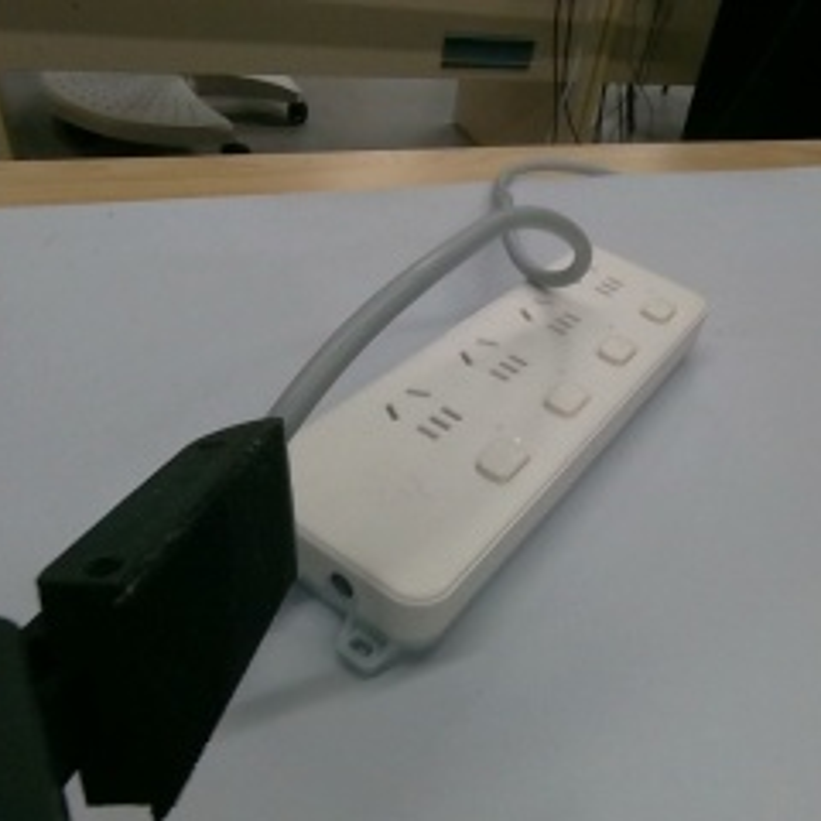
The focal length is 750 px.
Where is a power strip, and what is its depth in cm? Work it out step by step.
Pixel: (525, 419)
Edge pixels: (396, 367), (553, 504)
Apparent size = sqrt((553 - 396)^2 + (504 - 367)^2) = 208 px
True size ≈ 7.3 cm
Depth = focal length * true size / apparent size = 750 * 7.3 / 208 = 26.3 cm
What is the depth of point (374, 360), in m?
0.306
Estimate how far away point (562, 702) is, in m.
0.206
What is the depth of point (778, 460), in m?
0.308
